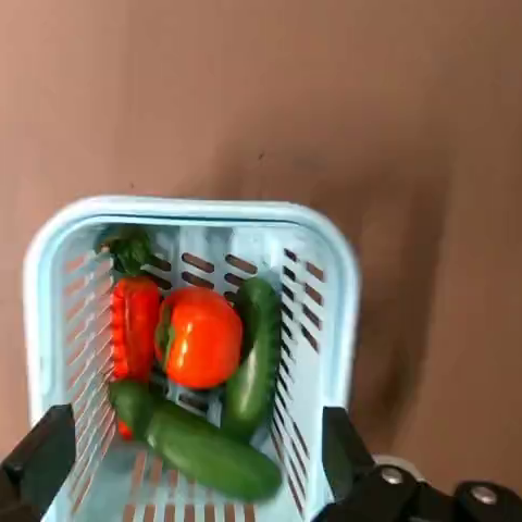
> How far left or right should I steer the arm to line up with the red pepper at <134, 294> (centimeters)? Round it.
left 7 cm
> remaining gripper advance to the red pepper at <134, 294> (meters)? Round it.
0.21 m
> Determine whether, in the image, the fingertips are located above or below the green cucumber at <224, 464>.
above
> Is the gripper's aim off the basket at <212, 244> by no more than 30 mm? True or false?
false
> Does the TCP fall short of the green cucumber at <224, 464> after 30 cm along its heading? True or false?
false
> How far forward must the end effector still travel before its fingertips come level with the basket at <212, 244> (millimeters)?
249 mm
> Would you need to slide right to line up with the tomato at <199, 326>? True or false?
false
